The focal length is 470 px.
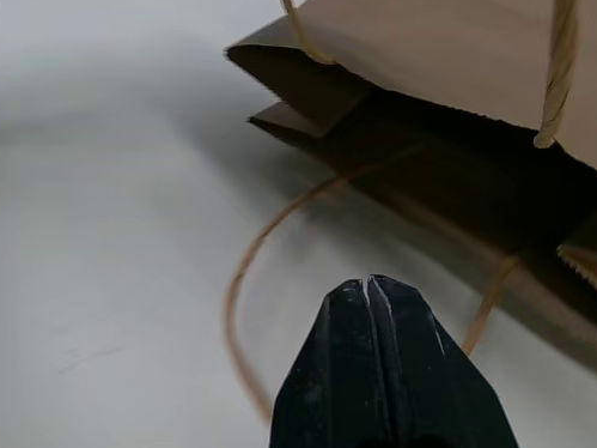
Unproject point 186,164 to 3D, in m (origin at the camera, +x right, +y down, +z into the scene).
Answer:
(-0.054, -0.029, 0.233)

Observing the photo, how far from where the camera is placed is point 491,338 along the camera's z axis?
16.5 centimetres

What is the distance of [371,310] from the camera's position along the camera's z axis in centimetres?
7.7

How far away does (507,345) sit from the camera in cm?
16.2

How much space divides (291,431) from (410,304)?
29 mm

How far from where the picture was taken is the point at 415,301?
0.254 feet

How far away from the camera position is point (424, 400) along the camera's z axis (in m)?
0.060

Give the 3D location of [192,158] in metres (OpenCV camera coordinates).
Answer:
(-0.052, -0.032, 0.235)

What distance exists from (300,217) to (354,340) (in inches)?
5.64

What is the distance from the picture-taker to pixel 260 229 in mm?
208

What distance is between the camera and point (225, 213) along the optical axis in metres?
0.214

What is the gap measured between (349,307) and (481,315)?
0.359 feet

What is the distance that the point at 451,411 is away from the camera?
0.059 metres

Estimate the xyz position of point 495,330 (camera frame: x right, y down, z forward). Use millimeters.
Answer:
(72, 39, 167)

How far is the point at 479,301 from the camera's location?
0.573 feet
